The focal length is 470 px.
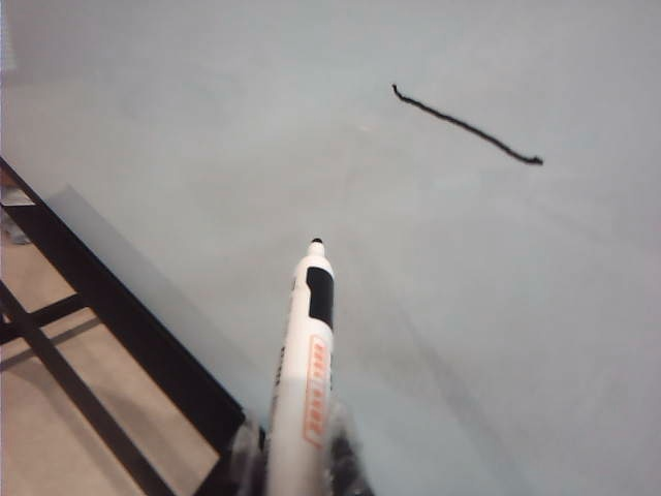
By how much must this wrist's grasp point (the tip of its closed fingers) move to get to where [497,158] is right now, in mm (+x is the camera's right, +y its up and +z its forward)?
(68, 69, 76)

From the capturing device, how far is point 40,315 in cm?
108.5

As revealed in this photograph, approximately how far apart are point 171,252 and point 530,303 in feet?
0.912

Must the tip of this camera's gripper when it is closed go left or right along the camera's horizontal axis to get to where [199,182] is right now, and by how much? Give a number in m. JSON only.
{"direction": "left", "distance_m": 0.080}

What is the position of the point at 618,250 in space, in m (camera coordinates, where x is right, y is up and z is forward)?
(0.093, -0.001, 0.155)

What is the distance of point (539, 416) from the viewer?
0.196 m

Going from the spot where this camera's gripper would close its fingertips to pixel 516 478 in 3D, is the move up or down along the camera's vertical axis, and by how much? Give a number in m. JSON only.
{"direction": "down", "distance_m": 0.069}

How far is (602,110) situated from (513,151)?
30 mm

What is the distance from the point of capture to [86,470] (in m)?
0.969

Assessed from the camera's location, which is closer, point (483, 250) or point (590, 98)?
point (590, 98)

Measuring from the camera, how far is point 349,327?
258 millimetres

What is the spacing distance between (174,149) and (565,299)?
0.253m

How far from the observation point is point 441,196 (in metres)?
0.192

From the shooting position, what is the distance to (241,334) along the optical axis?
0.342m

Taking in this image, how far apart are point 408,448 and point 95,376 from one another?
3.127 feet

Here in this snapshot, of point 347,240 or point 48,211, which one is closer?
point 347,240

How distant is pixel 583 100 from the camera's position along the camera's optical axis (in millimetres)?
148

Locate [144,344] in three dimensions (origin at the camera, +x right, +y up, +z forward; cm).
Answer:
(-17.1, -8.7, 41.9)

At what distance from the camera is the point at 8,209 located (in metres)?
0.512

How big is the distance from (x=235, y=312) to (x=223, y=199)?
0.086 m

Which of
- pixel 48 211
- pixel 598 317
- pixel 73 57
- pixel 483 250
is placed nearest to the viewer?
pixel 598 317

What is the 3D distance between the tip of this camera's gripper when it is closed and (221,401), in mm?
321

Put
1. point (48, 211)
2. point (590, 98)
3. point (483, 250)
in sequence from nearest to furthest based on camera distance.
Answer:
1. point (590, 98)
2. point (483, 250)
3. point (48, 211)

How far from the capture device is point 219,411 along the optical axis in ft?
1.263

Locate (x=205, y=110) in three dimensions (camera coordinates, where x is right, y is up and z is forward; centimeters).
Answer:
(-7.7, 8.0, 27.7)

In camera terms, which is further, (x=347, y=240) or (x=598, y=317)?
(x=347, y=240)

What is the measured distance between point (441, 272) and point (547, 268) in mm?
45
